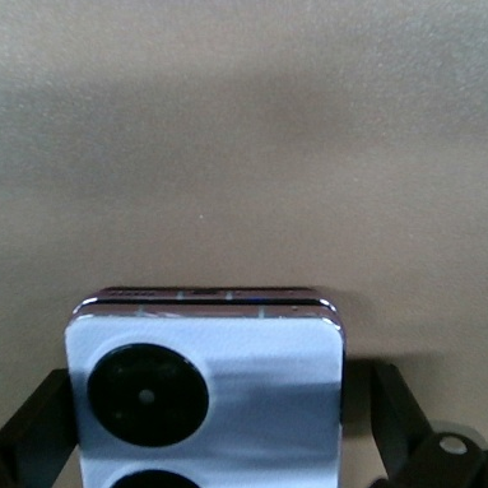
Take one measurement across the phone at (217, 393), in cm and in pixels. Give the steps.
Actual size ≈ 6.7 cm
Endpoints: (74, 393), (340, 393)
Size in pixels = 340 - 74 = 266 px
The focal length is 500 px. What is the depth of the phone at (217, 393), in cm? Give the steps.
Distance = focal length · actual size / size in pixels = 500 · 6.7 / 266 = 12.6 cm
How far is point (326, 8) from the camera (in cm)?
11.5
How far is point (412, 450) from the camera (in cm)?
11.1
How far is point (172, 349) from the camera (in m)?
0.120
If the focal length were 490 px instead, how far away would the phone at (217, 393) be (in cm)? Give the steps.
Distance = focal length · actual size / size in pixels = 490 · 6.7 / 266 = 12.3 cm
